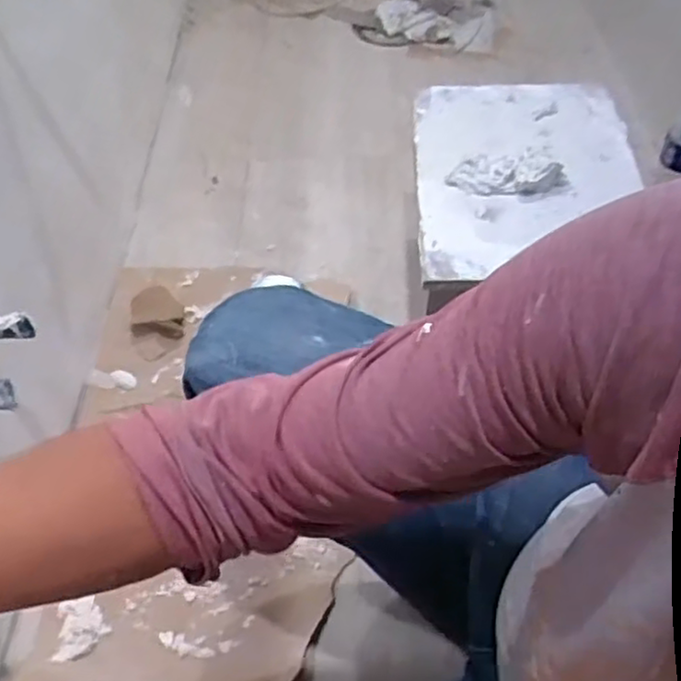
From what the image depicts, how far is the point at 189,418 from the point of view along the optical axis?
1.181 ft

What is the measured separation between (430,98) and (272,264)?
0.398 metres

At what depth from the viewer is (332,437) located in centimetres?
32.2

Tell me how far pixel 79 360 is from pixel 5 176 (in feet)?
0.937

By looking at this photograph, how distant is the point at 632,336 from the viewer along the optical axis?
25.6cm

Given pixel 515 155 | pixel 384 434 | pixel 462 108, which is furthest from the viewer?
pixel 462 108

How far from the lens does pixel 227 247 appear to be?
1253 mm

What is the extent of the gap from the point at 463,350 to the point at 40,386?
0.737 meters

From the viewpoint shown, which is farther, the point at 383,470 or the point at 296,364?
the point at 296,364

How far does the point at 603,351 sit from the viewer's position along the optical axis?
26.1 cm

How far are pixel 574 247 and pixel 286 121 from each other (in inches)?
49.08

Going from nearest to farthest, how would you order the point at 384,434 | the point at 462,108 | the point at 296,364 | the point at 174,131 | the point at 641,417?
the point at 641,417 → the point at 384,434 → the point at 296,364 → the point at 462,108 → the point at 174,131

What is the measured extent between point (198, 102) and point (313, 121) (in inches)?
9.85

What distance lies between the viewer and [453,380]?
0.301 m

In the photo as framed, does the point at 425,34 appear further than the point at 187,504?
Yes

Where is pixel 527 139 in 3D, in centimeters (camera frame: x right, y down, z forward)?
(25.1, -26.9, 93.9)

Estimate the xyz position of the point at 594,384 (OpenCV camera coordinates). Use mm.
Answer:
(96, 17, 267)

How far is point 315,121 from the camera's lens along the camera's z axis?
1443mm

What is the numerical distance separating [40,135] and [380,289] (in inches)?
21.53

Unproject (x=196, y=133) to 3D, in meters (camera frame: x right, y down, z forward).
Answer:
(-0.293, -0.420, 1.425)

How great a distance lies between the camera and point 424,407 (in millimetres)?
307

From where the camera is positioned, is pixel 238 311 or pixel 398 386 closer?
pixel 398 386

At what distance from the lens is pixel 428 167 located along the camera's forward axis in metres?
0.907
